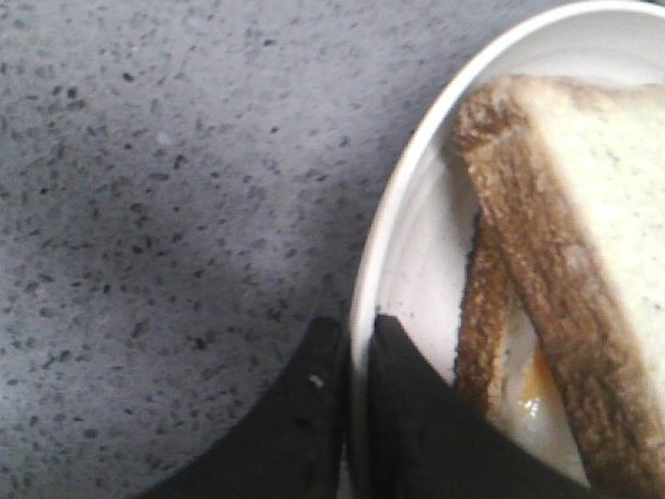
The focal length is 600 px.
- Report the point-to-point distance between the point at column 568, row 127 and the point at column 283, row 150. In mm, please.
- 66 mm
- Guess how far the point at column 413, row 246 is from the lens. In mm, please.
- 148 mm
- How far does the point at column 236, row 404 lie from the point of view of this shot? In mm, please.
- 138 mm
